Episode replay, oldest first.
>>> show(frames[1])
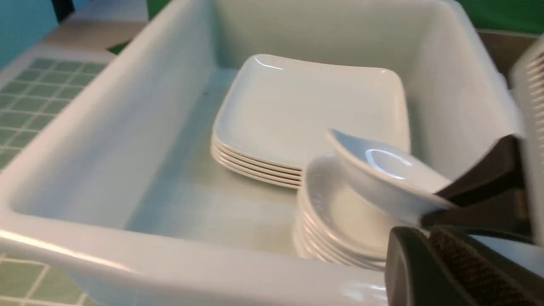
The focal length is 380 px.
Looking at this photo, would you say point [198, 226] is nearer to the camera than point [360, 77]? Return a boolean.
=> True
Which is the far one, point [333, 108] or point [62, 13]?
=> Point [62, 13].
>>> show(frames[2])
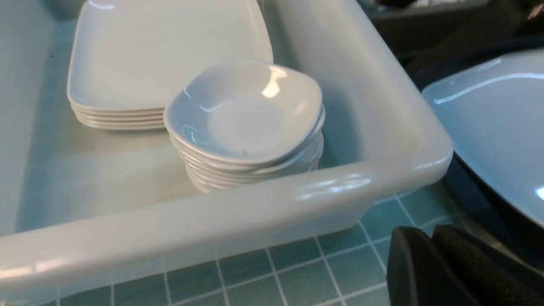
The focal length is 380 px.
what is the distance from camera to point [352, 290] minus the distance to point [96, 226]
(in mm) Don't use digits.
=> One hundred twenty millimetres.
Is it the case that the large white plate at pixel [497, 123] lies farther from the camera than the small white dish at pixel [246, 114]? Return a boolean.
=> True
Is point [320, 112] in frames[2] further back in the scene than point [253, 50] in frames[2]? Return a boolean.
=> False
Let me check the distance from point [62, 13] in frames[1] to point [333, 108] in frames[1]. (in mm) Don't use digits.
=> Six hundred ninety-six millimetres.
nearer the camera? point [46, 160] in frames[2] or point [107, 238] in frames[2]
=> Point [107, 238] in frames[2].
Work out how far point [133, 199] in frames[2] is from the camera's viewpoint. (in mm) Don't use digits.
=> Three hundred ninety-nine millimetres.
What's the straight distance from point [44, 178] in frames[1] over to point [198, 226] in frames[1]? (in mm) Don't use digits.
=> One hundred sixty-eight millimetres.
